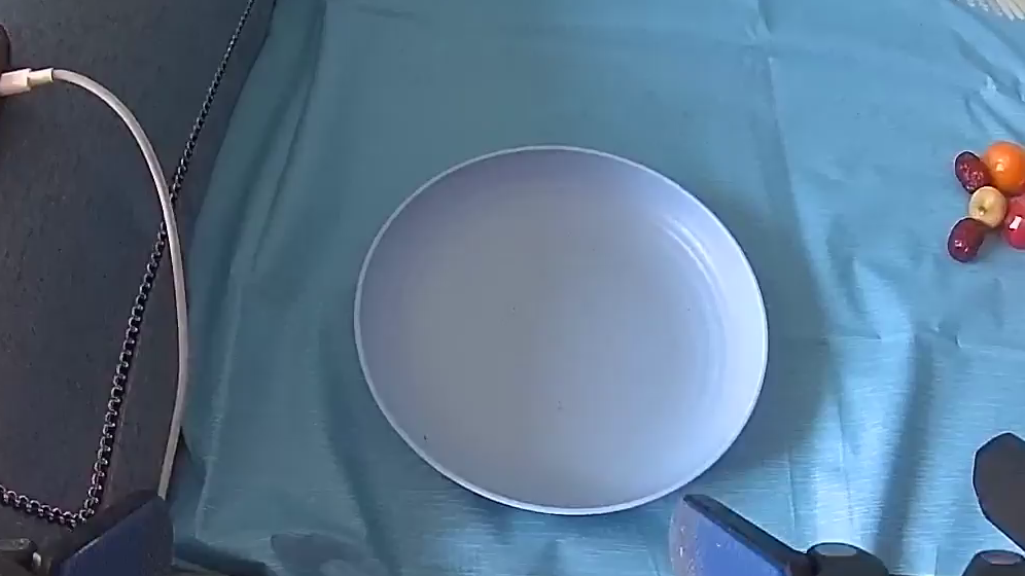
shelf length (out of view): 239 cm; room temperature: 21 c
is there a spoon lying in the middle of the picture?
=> no, there isn't one.
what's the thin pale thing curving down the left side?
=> it's a white cable.
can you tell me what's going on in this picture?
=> an empty, round, pale plate sits on a blue cloth, with some small fruit-like items off to the right, a cable and chain on the left, and gripper parts along the bottom edge.
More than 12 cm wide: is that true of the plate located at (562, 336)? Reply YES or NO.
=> YES.
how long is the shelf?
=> the shelf is 239 cm long.
